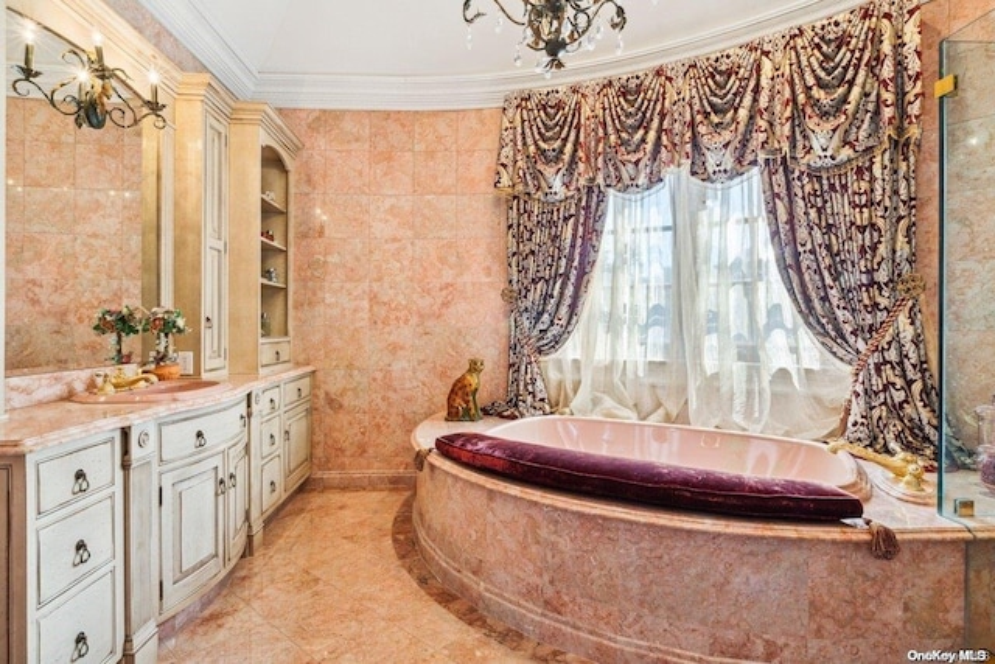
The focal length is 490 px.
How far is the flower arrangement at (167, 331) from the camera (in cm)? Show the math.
Opposite edges: (161, 306), (161, 364)
Real span ≈ 27.4 cm
Span in the image = 364 - 306 = 58 px
Distance = focal length * real span / span in the image = 490 * 27.4 / 58 = 231.5 cm
